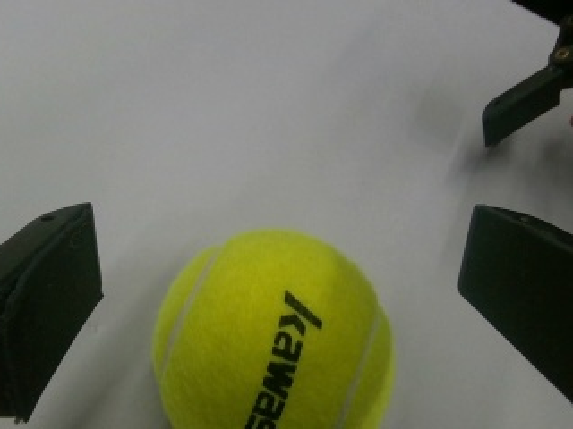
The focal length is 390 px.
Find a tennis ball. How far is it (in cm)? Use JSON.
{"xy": [273, 353], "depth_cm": 8.2}
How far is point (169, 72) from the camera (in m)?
0.202
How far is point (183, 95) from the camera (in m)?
0.196
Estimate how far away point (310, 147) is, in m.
0.199
